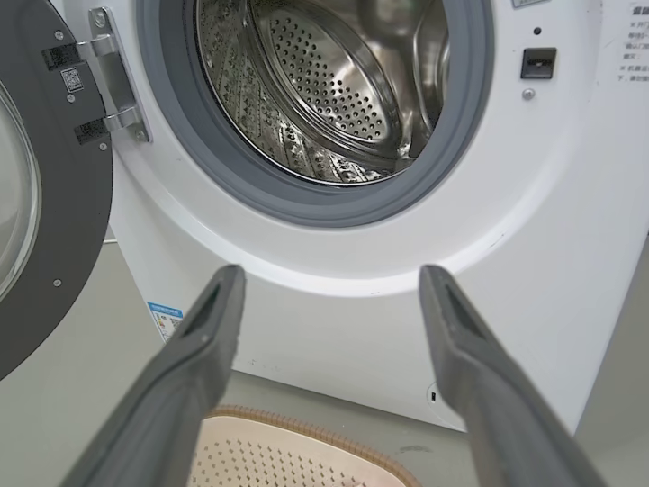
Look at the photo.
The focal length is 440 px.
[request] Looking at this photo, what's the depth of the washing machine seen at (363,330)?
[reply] Roughly 21.0 inches from the viewpoint.
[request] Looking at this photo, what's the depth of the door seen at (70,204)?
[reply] Roughly 18.4 inches from the viewpoint.
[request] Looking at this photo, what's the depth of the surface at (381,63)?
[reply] Roughly 29.4 inches from the viewpoint.
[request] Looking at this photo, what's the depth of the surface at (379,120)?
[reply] Roughly 31.4 inches from the viewpoint.
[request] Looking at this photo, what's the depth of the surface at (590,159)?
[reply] Roughly 13.1 inches from the viewpoint.
